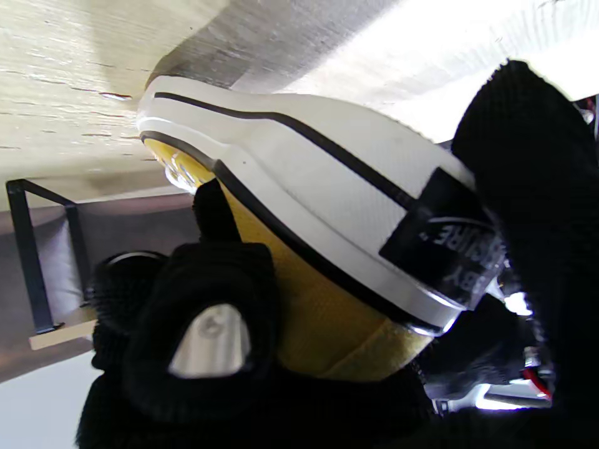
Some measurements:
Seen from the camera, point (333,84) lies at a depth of 27.5 cm.
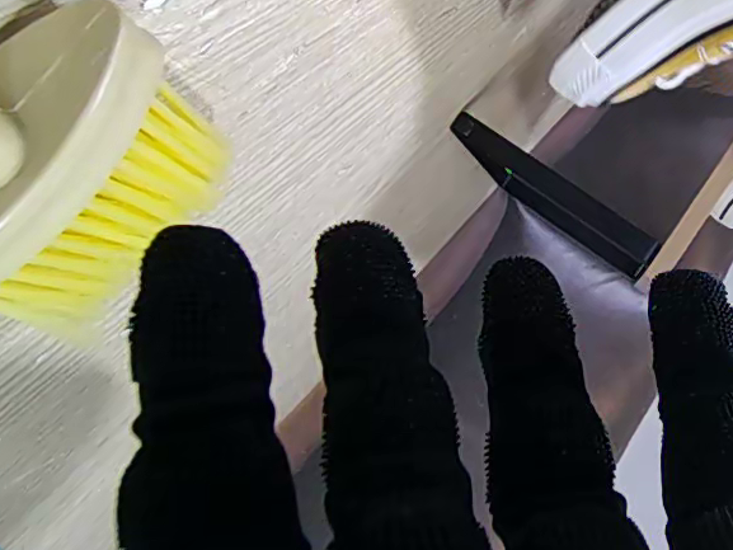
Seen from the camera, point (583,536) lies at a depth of 9.7 cm.
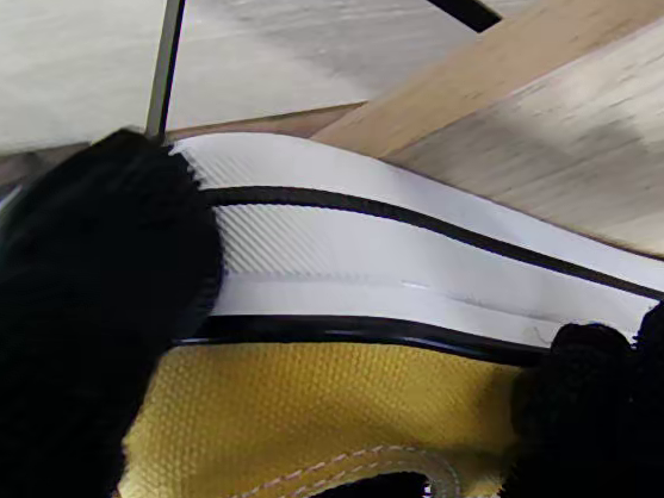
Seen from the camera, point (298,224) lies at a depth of 10.6 cm.
